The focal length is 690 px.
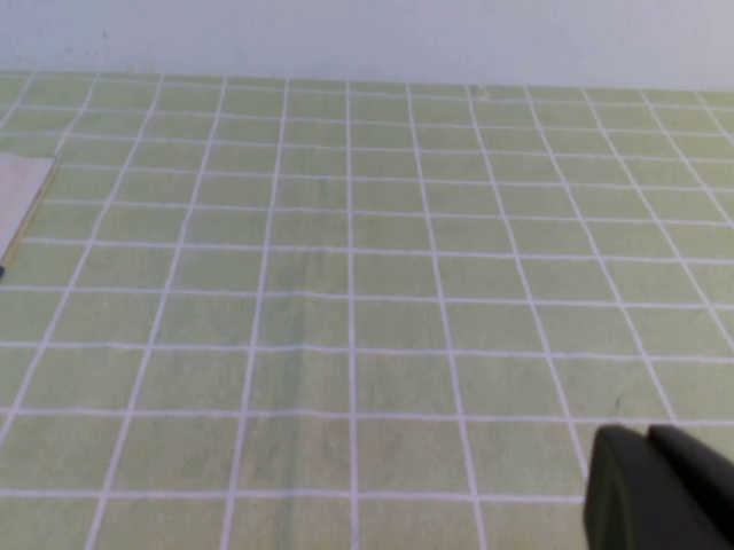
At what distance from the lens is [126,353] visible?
0.294m

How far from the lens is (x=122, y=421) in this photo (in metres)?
0.271

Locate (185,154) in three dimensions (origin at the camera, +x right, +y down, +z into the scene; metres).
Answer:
(-0.101, -0.077, 0.407)

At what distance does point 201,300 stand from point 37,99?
20.9 cm

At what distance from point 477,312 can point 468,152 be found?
0.470 ft

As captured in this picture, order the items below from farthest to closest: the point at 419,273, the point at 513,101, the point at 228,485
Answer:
the point at 513,101 > the point at 419,273 > the point at 228,485

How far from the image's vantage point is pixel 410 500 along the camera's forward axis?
260 millimetres

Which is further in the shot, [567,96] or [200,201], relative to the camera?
[567,96]

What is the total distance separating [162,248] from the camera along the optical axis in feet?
1.131

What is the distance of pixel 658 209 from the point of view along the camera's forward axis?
0.418 metres

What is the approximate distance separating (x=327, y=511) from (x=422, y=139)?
267mm

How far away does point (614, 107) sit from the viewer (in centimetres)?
50.5

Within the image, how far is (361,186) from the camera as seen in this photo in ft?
1.319

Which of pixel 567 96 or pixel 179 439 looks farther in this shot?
pixel 567 96

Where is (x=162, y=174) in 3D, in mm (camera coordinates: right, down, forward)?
(-110, -62, 389)

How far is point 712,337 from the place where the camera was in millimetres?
343

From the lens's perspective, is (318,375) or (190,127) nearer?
(318,375)

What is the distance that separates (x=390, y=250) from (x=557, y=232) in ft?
0.328

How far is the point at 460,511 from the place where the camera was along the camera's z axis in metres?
0.259

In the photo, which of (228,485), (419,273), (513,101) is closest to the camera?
(228,485)

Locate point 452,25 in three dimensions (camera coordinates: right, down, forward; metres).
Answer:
(0.066, -0.179, 0.480)

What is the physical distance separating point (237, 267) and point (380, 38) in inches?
8.98

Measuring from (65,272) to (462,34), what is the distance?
0.313 metres
